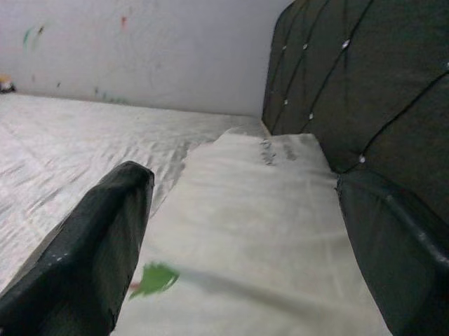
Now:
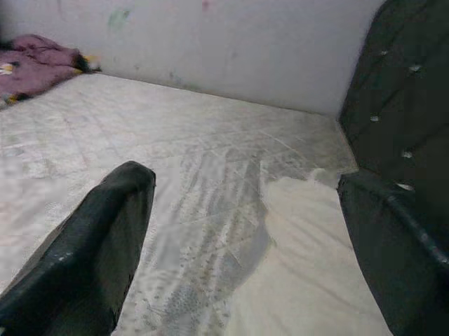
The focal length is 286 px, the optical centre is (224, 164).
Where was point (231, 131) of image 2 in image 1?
[158, 131]
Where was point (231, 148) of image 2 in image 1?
[157, 142]
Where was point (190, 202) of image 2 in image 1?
hidden
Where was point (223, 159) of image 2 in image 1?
[148, 150]
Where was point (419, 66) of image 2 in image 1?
[306, 45]
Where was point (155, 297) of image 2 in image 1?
hidden
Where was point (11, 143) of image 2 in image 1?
out of view
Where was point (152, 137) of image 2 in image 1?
[72, 138]
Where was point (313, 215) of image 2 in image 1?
[221, 149]
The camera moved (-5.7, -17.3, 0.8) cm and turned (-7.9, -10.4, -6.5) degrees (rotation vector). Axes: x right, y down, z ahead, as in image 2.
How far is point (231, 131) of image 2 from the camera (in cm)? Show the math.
Match in image 1: (158, 131)
Lens distortion: small
Without the rotation = (158, 131) rotated by (7.9, 10.4, 6.5) degrees = (216, 87)
Shift in y = 87 - 131 = -44 px
Pixels from centre = 87 - 164 = -77 px
Depth = (focal length * move down - pixels from centre * move ahead) / shift = (286 * (-17.3) - (-77) * 0.8) / (-44) = (-4947.8 - (-61.6)) / (-44) = -4886.2 / (-44) = 111.0 cm
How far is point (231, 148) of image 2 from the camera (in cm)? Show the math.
Match in image 1: (157, 142)
Lens distortion: small
Without the rotation = (157, 142) rotated by (7.9, 10.4, 6.5) degrees = (214, 98)
Shift in y = 98 - 148 = -50 px
Pixels from centre = 98 - 164 = -66 px
Depth = (focal length * move down - pixels from centre * move ahead) / shift = (286 * (-17.3) - (-66) * 0.8) / (-50) = (-4947.8 - (-52.8)) / (-50) = -4895 / (-50) = 97.9 cm
